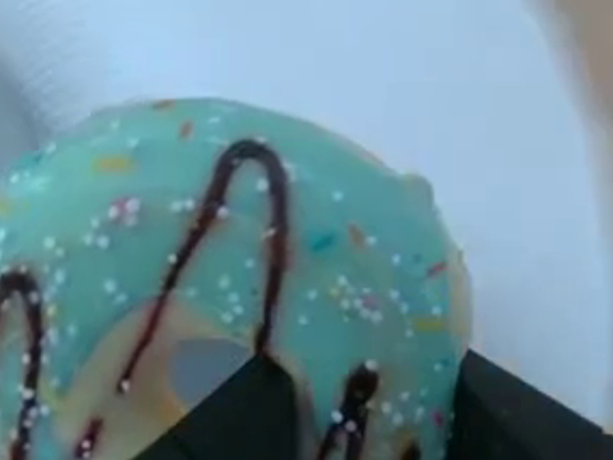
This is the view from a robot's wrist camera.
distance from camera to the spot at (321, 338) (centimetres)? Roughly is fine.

9 centimetres

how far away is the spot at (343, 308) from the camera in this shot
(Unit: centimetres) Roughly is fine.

9 centimetres

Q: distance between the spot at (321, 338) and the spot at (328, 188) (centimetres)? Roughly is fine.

2 centimetres

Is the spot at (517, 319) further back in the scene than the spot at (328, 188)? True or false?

true

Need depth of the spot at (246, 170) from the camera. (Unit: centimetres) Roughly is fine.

9 centimetres

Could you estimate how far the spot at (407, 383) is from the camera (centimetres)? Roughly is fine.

9 centimetres

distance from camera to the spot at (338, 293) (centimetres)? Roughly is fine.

9 centimetres

